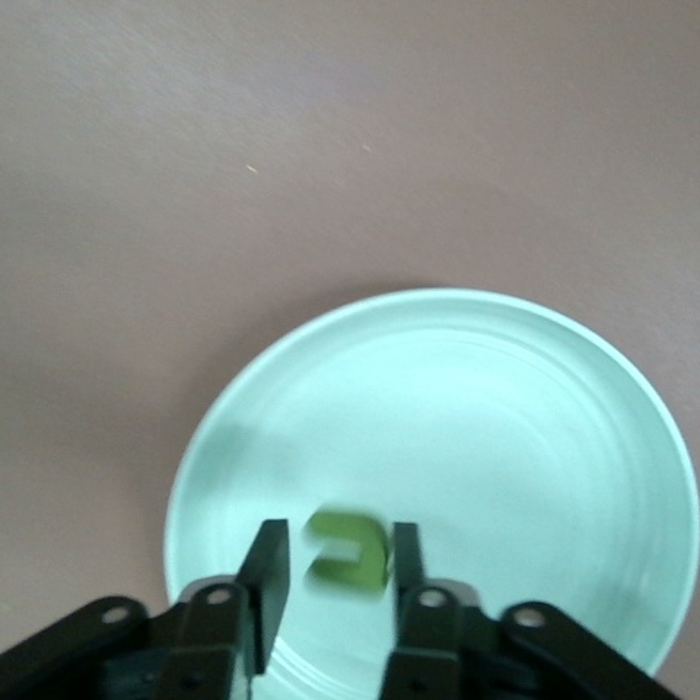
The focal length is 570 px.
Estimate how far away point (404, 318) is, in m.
0.206
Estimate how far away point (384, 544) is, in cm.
16.5
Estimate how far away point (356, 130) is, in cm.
21.1
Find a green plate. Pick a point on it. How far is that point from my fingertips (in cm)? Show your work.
Where the fingertips would meet: at (342, 557), depth: about 16.4 cm
Green plate: at (468, 414), depth: about 22.1 cm
Forward = object depth - fingertip depth = 22.1 - 16.4 = 5.7 cm
Right of the fingertips: about 4.6 cm
Down from the fingertips: about -3.5 cm
Distance = sqrt(forward^2 + right^2 + down^2) = sqrt(5.7^2 + 4.6^2 + (-3.5)^2) = 8.1 cm
